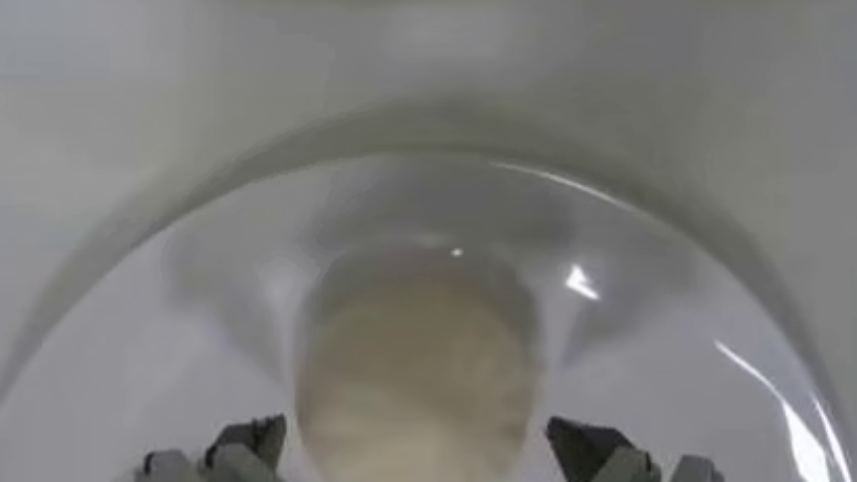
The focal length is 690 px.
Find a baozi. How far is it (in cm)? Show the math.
Position in the image: (420, 379)
Opposite edges: (300, 386), (533, 386)
Apparent span = 533 - 300 = 233 px
True span ~ 8.3 cm
Distance = focal length * true span / apparent span = 690 * 8.3 / 233 = 24.6 cm
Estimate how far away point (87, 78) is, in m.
0.25
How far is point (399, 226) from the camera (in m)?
0.24
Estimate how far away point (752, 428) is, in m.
0.25
